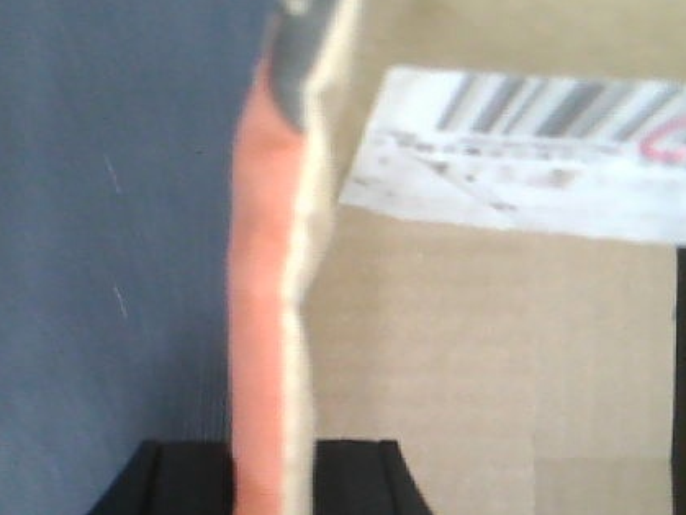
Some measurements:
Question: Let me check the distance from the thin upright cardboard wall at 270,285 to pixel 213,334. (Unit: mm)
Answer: 213 mm

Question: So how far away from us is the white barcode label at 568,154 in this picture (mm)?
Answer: 137 mm

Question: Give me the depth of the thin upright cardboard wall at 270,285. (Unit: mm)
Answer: 83 mm

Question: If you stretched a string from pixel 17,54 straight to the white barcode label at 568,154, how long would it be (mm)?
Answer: 238 mm

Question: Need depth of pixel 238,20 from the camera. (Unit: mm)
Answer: 308 mm

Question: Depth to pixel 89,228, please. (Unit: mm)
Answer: 294 mm

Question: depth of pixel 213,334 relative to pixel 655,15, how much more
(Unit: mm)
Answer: 193 mm

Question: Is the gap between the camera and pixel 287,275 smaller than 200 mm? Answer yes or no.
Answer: yes

